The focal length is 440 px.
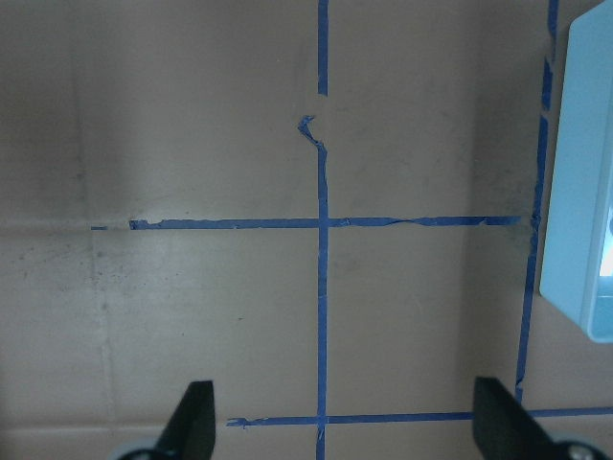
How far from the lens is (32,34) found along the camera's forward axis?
438 mm

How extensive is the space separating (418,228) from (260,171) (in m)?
0.185

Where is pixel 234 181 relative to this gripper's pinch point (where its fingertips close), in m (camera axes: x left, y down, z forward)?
(0.095, -0.109, 0.315)

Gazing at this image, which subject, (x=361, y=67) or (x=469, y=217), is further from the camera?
(x=469, y=217)

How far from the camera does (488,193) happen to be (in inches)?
19.23

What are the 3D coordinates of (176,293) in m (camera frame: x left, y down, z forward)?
(0.152, 0.075, 0.496)

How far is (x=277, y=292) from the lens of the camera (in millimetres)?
501

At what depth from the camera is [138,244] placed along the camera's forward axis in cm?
48.4

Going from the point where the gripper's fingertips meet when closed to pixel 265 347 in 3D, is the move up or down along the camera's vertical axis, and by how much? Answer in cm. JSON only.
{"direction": "down", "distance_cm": 7.9}

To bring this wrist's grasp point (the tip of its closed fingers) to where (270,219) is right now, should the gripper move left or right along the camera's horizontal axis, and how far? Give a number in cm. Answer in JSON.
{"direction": "left", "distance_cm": 5.6}

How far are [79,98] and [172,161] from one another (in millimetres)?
112

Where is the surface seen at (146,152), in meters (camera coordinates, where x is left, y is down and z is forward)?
(0.175, -0.078, 0.465)

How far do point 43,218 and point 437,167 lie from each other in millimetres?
428

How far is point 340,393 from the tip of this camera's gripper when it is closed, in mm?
394

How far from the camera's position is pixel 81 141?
46.0cm

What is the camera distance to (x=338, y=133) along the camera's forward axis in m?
0.469

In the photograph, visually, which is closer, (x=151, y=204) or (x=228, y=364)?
(x=151, y=204)

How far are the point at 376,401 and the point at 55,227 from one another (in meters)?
0.415

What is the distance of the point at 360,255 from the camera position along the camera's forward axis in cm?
49.7

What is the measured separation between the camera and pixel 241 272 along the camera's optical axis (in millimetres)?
495

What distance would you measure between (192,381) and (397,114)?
1.254 feet

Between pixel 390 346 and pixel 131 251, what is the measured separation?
312mm

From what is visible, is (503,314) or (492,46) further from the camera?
(503,314)

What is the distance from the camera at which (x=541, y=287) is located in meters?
0.502

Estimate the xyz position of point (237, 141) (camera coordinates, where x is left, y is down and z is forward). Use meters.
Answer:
(0.079, -0.090, 0.467)
